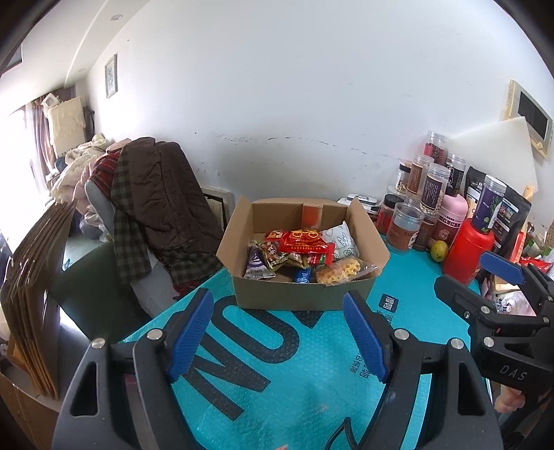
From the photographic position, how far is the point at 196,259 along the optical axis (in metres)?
0.830

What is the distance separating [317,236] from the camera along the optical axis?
15.41 inches

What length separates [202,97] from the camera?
76.9 cm

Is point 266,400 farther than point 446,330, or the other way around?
point 446,330

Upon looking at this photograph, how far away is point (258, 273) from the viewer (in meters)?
0.388

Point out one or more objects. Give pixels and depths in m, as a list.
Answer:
- brown jacket [155,193]: 0.688 m
- red packet [301,242]: 0.390 m
- open cardboard box [277,294]: 0.324 m
- purple packet [258,264]: 0.393 m
- teal mat [277,380]: 0.255 m
- white packet [341,240]: 0.415 m

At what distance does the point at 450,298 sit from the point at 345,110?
625 millimetres

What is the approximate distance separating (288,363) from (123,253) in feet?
2.098

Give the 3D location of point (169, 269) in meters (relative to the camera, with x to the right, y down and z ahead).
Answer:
(-0.429, 0.141, 0.769)

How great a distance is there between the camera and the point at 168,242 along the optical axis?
75.2cm

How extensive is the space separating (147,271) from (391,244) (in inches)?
31.06

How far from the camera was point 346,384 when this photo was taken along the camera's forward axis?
24.4cm

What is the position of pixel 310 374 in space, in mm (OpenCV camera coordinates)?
(50, 207, 263)

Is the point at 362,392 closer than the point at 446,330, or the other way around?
the point at 362,392

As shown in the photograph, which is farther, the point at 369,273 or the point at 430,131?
the point at 430,131

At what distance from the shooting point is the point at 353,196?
0.650 metres

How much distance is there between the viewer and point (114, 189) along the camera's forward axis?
557 millimetres

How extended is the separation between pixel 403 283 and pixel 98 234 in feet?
5.174
